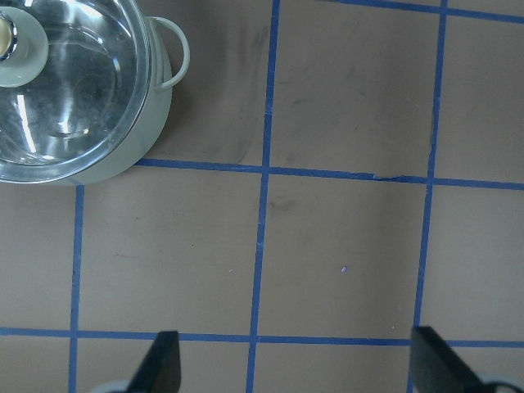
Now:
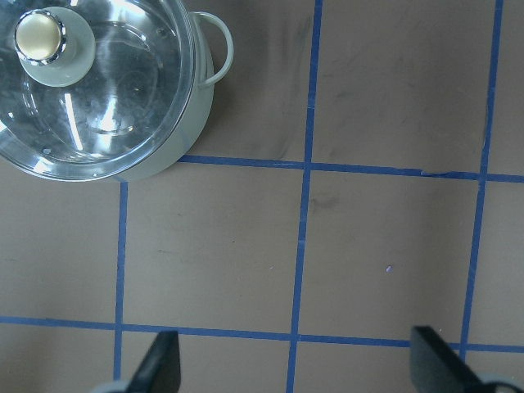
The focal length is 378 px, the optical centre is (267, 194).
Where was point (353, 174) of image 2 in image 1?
[309, 178]
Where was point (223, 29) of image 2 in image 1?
[180, 34]
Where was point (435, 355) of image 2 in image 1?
on the gripper
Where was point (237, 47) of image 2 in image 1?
[194, 53]
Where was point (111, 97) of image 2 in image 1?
[66, 99]
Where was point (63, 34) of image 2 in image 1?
[14, 34]
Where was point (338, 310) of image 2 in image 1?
[296, 311]
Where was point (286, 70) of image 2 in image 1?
[245, 77]
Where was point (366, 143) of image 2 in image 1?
[321, 148]
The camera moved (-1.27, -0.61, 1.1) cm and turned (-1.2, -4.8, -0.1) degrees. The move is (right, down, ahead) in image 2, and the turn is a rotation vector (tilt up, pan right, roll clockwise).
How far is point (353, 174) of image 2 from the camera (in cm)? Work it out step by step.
Match in image 1: (309, 178)
Lens distortion: small
Without the rotation = (309, 178) rotated by (1.2, 4.8, 0.1) degrees = (342, 170)
Shift in x = 342 − 353 = -11 px
Pixels from centre = 342 − 267 = 75 px
Depth = (focal length × move right − pixels from centre × move ahead) ÷ shift = (378 × (-1.27) − 75 × 1.1) ÷ (-11) = (-480.06 − 82.5) ÷ (-11) = -562.56 ÷ (-11) = 51.1 cm
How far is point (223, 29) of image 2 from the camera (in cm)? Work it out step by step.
Match in image 1: (180, 34)
Lens distortion: small
Without the rotation = (180, 34) rotated by (1.2, 4.8, 0.1) degrees = (212, 27)
Shift in x = 212 − 223 = -11 px
Pixels from centre = 212 − 267 = -55 px
Depth = (focal length × move right − pixels from centre × move ahead) ÷ shift = (378 × (-1.27) − (-55) × 1.1) ÷ (-11) = (-480.06 − (-60.5)) ÷ (-11) = -419.56 ÷ (-11) = 38.1 cm
